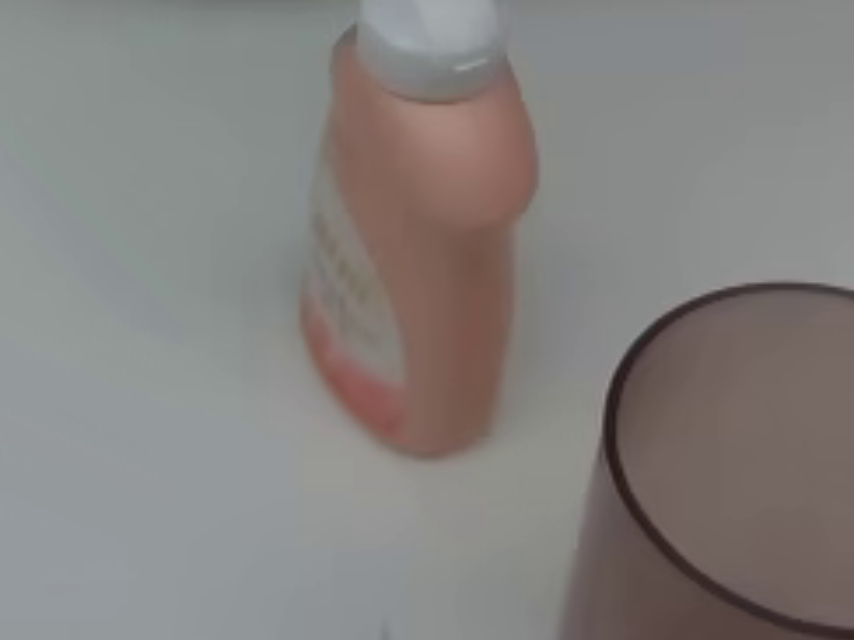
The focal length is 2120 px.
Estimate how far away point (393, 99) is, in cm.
40.2
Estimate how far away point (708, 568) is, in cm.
40.9
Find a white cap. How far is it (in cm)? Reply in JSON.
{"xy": [432, 26], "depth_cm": 39.0}
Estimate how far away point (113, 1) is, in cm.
55.6
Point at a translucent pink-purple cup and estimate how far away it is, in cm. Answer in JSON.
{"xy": [799, 564], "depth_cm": 40.5}
